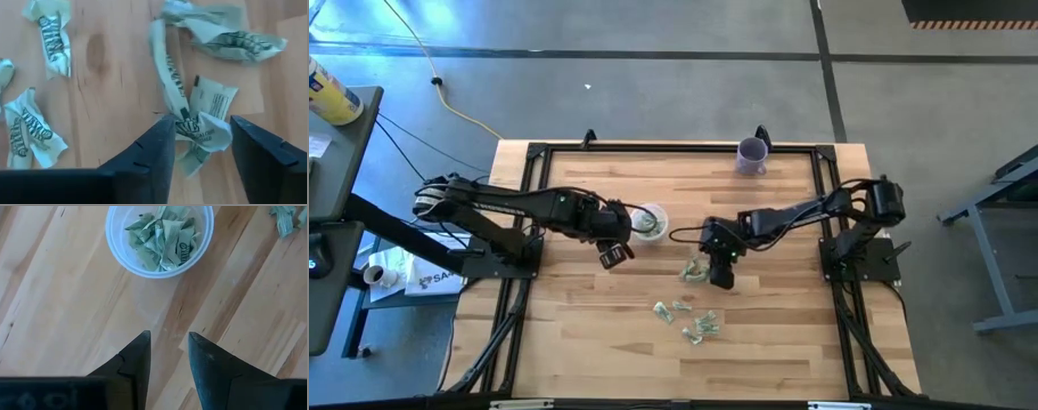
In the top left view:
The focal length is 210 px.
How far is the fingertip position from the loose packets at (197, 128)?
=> It measures 0.004 m.
